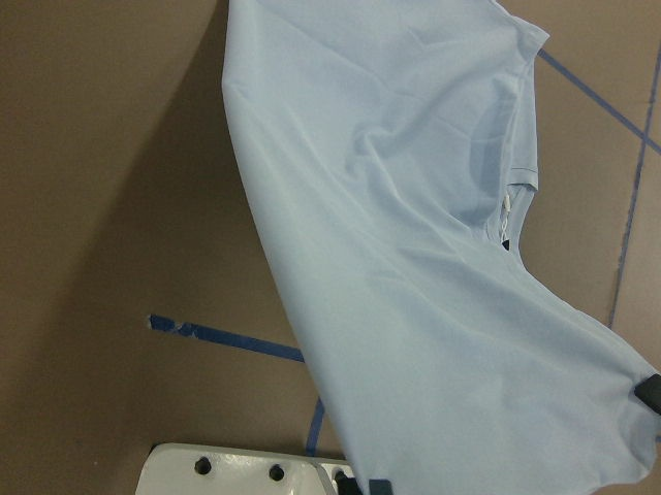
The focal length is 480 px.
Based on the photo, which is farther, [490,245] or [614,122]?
[614,122]

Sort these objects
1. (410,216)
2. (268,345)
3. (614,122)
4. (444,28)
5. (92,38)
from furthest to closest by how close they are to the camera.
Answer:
(614,122) > (444,28) > (410,216) > (268,345) > (92,38)

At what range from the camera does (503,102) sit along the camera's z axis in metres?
0.495

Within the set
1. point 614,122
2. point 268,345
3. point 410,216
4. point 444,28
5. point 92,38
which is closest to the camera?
point 92,38

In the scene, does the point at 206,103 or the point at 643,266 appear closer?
the point at 206,103

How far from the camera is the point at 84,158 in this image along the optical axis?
0.340 metres

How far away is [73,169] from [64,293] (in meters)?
0.087

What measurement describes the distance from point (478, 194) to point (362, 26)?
19.3 cm

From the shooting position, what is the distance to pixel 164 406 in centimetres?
36.5

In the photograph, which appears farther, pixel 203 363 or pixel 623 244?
pixel 623 244

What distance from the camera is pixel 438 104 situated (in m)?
0.458

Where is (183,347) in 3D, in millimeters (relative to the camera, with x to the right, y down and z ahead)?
(-114, 75, 371)

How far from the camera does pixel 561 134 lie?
58.3 centimetres

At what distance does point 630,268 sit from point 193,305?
1.947 feet

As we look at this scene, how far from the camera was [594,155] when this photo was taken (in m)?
0.622

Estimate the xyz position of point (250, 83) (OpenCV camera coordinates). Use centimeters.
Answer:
(-5.8, -12.2, 34.9)

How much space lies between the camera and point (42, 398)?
0.326 m

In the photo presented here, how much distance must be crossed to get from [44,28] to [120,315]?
8.04 inches

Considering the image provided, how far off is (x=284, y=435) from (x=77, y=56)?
1.094 ft

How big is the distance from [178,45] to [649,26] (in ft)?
2.211

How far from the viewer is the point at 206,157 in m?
0.378

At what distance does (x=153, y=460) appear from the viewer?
13.64 inches

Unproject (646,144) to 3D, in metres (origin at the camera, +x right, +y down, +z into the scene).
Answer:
(0.448, -0.150, 0.680)
